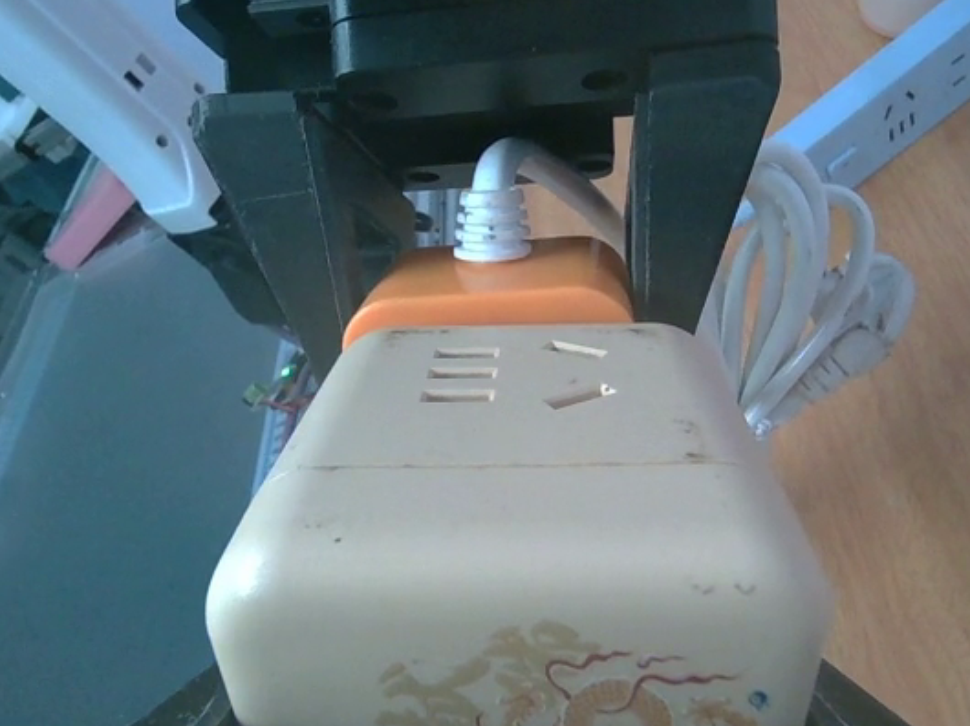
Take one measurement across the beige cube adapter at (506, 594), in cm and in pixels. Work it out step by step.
True size ~ 5.7 cm
Edges: (209, 594), (829, 594)
Size in pixels = 829 - 209 = 620 px
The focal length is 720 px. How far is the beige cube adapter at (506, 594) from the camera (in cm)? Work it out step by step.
Distance from the camera = focal length * true size / size in pixels = 720 * 5.7 / 620 = 6.6 cm
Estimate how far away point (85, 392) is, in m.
0.67
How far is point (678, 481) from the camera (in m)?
0.07
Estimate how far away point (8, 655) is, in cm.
52.2
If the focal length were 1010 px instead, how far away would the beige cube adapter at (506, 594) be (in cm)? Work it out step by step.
Distance from the camera = focal length * true size / size in pixels = 1010 * 5.7 / 620 = 9.3 cm
